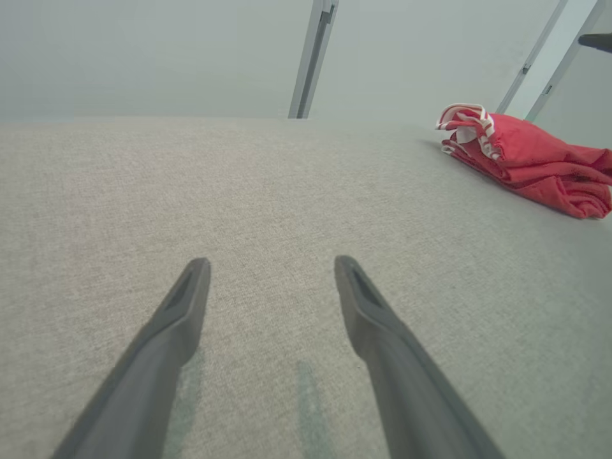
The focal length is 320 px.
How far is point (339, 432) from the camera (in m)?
0.119
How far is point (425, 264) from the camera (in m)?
0.209
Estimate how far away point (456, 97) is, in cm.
104.4
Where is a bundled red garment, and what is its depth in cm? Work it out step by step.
Pixel: (556, 173)
Edges: (452, 135), (608, 188)
Span in pixels = √((608 − 452)² + (188 − 135)²) = 165 px
Physical span ≈ 18.9 cm
Depth = focal length × physical span ÷ span in pixels = 320 × 18.9 ÷ 165 = 36.7 cm
